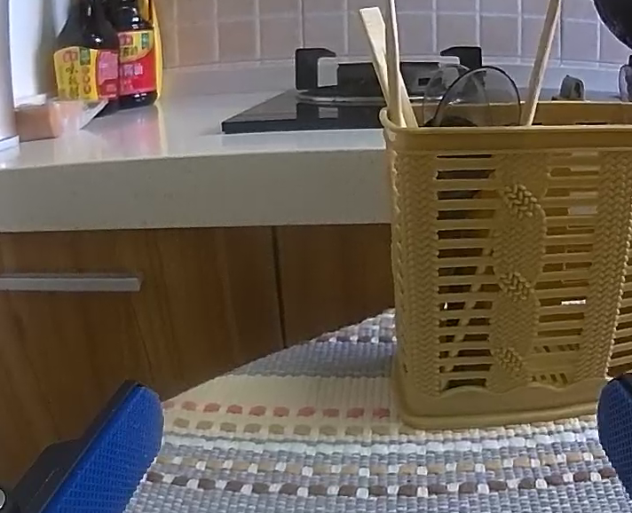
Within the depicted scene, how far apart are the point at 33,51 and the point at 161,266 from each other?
0.496m

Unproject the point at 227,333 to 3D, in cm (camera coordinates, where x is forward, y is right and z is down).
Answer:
(41.1, -6.8, 5.9)

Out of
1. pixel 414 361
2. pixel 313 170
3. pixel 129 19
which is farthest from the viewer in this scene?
pixel 129 19

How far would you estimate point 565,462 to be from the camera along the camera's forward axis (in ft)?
0.716

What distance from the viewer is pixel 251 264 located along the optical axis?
384 millimetres

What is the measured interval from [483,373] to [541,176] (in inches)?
3.84

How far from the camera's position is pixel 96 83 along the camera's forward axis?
673 mm

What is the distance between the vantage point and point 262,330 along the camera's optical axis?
0.407 metres

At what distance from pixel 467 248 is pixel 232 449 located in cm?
14.8

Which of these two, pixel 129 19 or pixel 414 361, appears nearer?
pixel 414 361

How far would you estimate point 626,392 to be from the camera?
8.9 centimetres

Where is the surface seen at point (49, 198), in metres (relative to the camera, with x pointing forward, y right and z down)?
(0.374, -0.202, -0.041)

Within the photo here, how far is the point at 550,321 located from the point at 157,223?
26.4cm

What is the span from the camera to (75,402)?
1.501 ft

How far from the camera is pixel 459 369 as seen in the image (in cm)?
24.6

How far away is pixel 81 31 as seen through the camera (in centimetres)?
66.2

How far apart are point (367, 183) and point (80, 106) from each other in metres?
0.389

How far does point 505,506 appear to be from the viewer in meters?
0.203

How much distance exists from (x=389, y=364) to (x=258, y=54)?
28.83 inches

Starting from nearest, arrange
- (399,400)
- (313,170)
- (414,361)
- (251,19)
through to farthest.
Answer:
1. (414,361)
2. (399,400)
3. (313,170)
4. (251,19)

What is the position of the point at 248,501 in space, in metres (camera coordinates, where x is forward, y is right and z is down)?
(0.223, -0.032, 0.107)

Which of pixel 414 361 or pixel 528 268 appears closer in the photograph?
pixel 528 268
